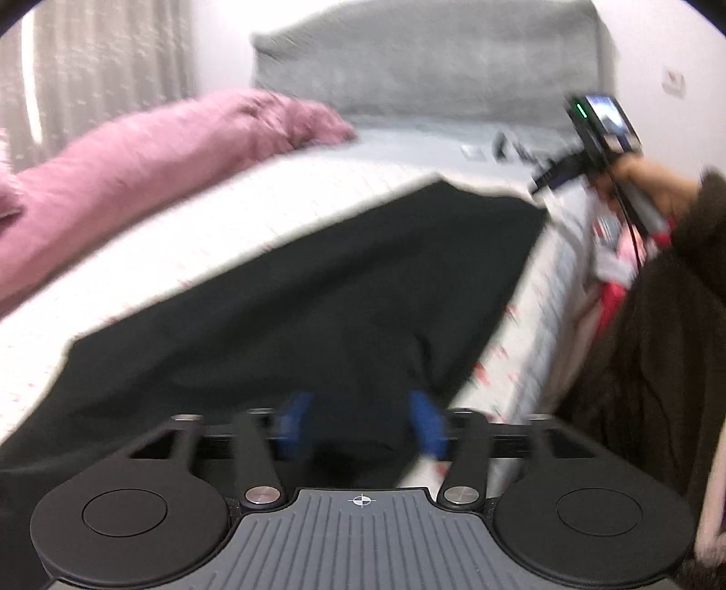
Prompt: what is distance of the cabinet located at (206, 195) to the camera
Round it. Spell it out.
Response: No cabinet in this image.

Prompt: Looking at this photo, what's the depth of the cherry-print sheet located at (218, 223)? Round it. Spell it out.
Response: Forty-nine centimetres.

